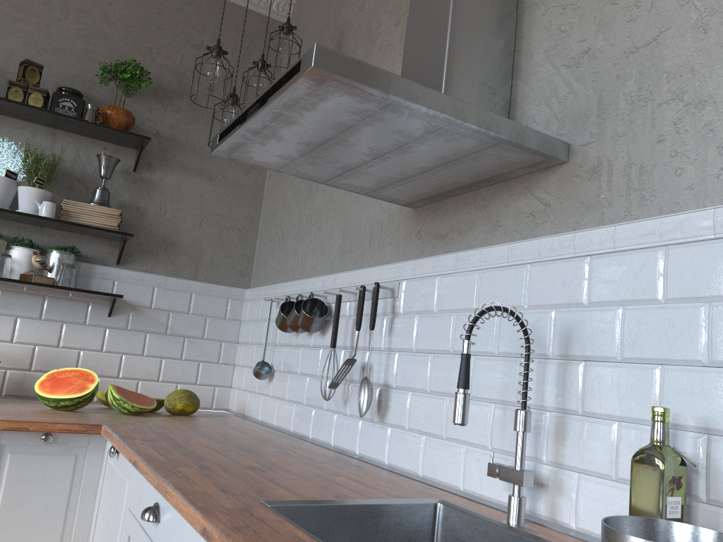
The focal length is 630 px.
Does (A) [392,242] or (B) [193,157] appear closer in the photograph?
(A) [392,242]

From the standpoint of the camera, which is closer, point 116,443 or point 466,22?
point 466,22

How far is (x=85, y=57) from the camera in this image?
3.16 metres

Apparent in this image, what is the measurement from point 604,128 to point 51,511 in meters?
2.18

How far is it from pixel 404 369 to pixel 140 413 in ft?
4.32

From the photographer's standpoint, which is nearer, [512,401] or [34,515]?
[512,401]

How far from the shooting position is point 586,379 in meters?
1.36

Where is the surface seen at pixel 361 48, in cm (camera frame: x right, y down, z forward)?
(-12, -100, 280)

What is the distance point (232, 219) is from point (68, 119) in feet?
3.10

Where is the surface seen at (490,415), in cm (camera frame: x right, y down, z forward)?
(26, 37, 160)

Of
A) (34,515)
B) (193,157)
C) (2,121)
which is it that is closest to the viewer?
(34,515)

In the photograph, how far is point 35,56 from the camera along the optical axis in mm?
3040

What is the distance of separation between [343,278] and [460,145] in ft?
3.38

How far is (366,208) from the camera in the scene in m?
2.49

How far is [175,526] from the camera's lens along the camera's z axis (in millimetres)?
1351

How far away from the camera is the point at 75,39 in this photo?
124 inches

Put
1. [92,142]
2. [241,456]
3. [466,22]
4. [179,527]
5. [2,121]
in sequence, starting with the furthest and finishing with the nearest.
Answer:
1. [92,142]
2. [2,121]
3. [241,456]
4. [466,22]
5. [179,527]

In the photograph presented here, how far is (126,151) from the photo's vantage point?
322 cm

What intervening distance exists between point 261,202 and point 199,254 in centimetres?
47

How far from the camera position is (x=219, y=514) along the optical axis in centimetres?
115

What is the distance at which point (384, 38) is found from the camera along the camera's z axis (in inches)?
103

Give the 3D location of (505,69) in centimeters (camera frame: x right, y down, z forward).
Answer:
(34, -58, 181)

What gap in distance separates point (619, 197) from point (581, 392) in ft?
1.47
